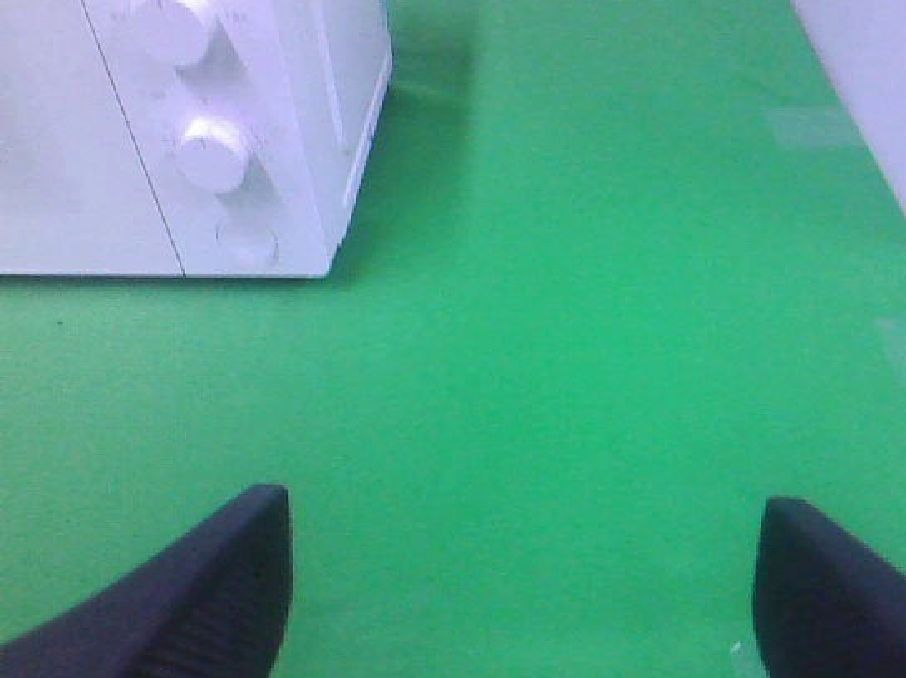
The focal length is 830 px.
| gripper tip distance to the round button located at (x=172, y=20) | 14.4 inches |
